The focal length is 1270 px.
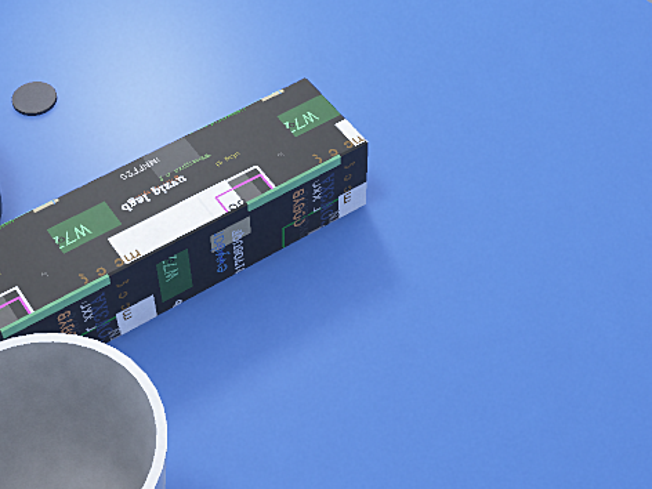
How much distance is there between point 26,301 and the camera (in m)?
0.45

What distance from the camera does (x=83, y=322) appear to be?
0.46m

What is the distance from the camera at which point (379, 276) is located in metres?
0.50

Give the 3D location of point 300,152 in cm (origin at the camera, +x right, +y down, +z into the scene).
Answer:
(-1.0, -3.5, 48.9)

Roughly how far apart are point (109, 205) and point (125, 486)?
0.11m

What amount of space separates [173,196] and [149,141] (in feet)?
0.25

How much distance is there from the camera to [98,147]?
54.4 centimetres

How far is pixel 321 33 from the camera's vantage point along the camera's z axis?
58.7cm

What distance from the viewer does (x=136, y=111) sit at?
55.7 centimetres

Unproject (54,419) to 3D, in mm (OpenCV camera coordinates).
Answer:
(-85, 55, 396)

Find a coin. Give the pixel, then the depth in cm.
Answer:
[33,98], 55.8 cm

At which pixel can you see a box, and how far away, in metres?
(140, 234), 0.465 metres

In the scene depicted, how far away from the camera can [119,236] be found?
0.46 m

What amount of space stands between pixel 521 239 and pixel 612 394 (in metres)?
0.08

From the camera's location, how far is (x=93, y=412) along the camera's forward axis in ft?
1.28
